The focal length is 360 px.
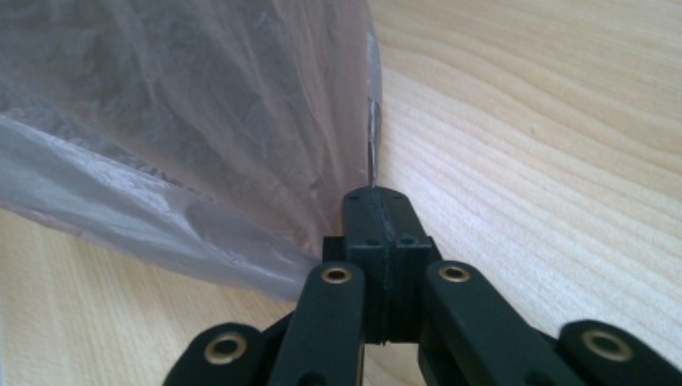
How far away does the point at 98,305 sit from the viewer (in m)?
0.143

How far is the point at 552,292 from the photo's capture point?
0.375 ft

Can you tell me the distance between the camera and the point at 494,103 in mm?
163

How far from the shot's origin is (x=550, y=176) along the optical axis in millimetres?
137

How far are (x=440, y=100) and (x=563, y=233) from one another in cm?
8.2

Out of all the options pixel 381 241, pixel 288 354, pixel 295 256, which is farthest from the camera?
pixel 295 256

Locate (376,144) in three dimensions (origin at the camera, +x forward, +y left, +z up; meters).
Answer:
(0.161, -0.016, 0.022)

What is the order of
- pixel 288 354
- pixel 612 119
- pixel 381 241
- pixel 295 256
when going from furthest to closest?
pixel 612 119
pixel 295 256
pixel 381 241
pixel 288 354

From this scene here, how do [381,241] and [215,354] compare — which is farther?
[381,241]

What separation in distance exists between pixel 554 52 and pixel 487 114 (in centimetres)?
5.4

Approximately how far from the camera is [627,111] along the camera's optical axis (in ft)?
0.482

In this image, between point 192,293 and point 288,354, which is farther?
point 192,293

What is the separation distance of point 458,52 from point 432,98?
3.7 centimetres

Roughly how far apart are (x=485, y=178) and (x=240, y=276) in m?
0.101

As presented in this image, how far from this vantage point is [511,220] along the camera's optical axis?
5.13 inches

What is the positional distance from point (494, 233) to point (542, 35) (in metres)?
0.122

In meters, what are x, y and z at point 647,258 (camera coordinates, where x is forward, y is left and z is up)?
(0.115, -0.099, -0.021)

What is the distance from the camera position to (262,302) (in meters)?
0.112

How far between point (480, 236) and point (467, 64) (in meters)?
0.099

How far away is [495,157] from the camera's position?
0.147 metres

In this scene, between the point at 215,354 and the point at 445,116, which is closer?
the point at 215,354

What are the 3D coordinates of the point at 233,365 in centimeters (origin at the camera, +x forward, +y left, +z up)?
(5.2, 1.6, -2.5)

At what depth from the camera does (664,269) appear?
0.112 m
